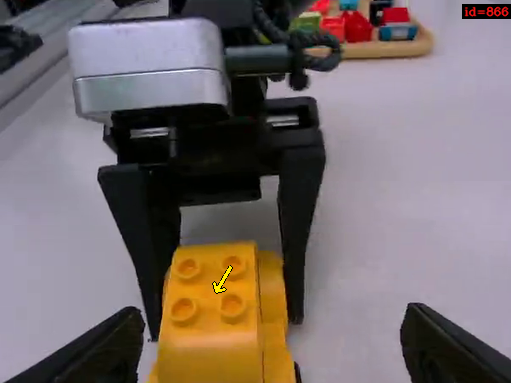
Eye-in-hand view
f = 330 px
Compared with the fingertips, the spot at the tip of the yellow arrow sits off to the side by 21 millimetres left.
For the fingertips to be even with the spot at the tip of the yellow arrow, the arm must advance 22 millimetres.
